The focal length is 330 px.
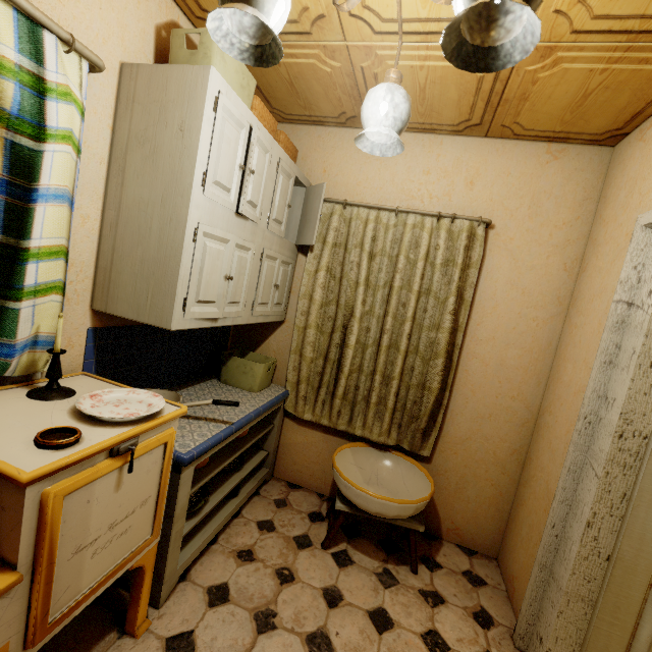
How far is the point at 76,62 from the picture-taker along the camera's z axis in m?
1.22

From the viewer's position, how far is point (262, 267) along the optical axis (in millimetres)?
2111

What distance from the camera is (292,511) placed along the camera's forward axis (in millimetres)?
2443

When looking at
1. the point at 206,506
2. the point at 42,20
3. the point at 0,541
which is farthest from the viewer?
the point at 206,506

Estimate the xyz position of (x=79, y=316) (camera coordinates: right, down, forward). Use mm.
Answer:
(-1158, -46, 1534)

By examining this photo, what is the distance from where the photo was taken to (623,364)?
1492 millimetres

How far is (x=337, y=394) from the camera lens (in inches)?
98.1

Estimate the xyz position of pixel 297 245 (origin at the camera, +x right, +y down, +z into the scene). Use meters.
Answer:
(-0.22, -0.65, 2.61)

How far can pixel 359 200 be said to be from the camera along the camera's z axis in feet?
8.28

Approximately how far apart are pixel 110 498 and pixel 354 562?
163cm

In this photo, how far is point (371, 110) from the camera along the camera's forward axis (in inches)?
48.6

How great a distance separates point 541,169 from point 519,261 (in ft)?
2.02

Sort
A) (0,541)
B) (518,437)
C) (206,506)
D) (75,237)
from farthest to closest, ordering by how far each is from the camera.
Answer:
(518,437) > (206,506) > (75,237) > (0,541)

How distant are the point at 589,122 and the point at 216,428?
2762 mm

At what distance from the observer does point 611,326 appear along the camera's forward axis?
5.12 ft

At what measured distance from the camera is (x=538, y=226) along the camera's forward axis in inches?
87.0

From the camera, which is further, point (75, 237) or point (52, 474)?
point (75, 237)

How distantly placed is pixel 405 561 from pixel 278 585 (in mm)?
887

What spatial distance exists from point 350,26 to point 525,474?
285 cm

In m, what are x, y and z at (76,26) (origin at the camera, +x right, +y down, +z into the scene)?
(-0.97, -1.16, 1.27)

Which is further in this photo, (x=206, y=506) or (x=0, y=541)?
(x=206, y=506)

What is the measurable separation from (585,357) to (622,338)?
329mm

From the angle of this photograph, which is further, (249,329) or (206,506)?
(249,329)
